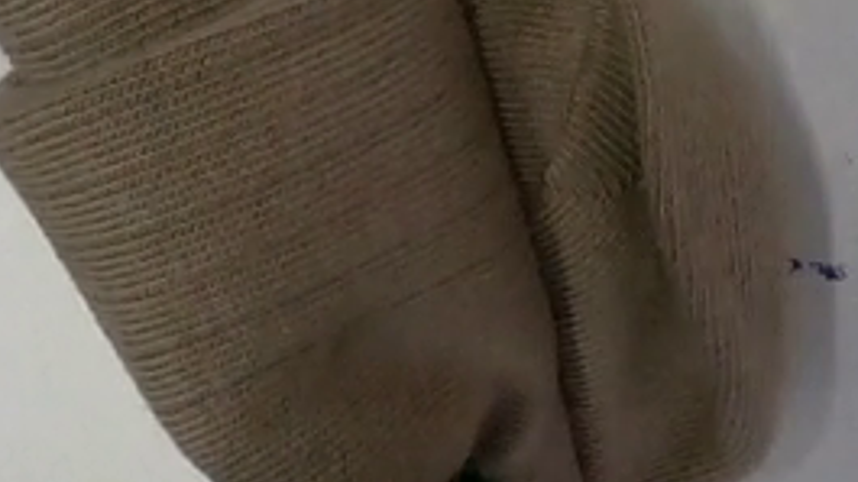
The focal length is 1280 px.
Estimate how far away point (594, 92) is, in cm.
11.8
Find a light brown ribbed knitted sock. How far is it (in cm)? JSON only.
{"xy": [386, 189], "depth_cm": 11.5}
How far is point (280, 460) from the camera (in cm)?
11.9
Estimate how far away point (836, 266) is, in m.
0.129
